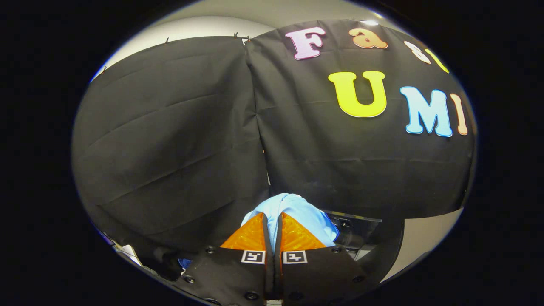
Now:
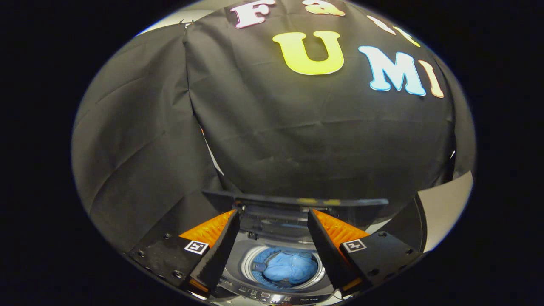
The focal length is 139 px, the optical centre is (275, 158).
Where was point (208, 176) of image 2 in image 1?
[261, 188]
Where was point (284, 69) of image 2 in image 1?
[337, 110]
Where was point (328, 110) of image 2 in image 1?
[368, 149]
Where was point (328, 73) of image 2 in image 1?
[373, 116]
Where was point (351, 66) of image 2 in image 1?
[392, 109]
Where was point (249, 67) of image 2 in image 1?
[309, 104]
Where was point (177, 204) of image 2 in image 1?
[226, 205]
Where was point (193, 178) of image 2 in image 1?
[247, 188]
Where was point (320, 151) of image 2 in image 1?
[356, 183]
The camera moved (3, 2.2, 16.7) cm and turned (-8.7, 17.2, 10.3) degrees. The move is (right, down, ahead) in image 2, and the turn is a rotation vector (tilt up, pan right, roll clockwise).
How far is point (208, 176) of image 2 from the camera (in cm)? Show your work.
In image 1: (261, 188)
Lens distortion: too large to triangulate
Depth by eye ≈ 67.9 cm
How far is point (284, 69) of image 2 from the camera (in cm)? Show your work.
In image 1: (337, 110)
Lens distortion: too large to triangulate
Depth by eye ≈ 52.6 cm
